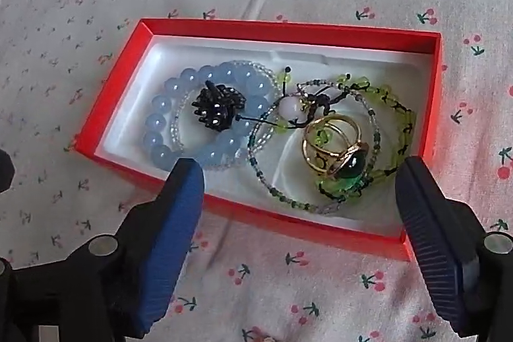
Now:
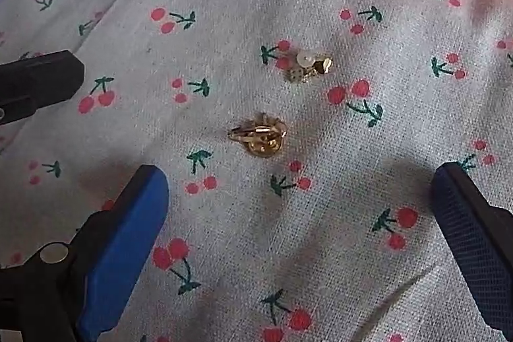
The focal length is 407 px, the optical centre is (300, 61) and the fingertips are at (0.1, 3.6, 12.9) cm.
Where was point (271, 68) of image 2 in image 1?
out of view
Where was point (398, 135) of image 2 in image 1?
out of view
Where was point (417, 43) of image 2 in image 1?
[347, 328]
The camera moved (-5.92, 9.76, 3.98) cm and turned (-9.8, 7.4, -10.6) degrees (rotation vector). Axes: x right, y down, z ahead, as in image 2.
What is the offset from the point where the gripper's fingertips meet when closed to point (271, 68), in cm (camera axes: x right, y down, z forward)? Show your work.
Match in image 1: out of view, so can't triangulate
Depth by eye ≈ 13.6 cm
Right of the camera = (x - centre x) * depth / focal length = (271 - 300) * 13.6 / 407 = -1.0 cm
Down from the camera = (y - centre y) * depth / focal length = (68 - 61) * 13.6 / 407 = 0.2 cm
Offset = (right, down, depth) - fingertips = (-1.0, 0.2, 13.6) - (0.1, 3.6, 12.9) = (-1.1, -3.4, 0.7) cm
Between the fingers? no
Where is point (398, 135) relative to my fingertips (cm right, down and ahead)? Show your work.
Match in image 1: out of view, so can't triangulate
Depth by eye ≈ 11.9 cm
Right of the camera = (x - centre x) * depth / focal length = (398 - 300) * 11.9 / 407 = 2.9 cm
Down from the camera = (y - centre y) * depth / focal length = (135 - 61) * 11.9 / 407 = 2.2 cm
Offset = (right, down, depth) - fingertips = (2.9, 2.2, 11.9) - (0.1, 3.6, 12.9) = (2.8, -1.4, -1.0) cm
Between the fingers? maybe
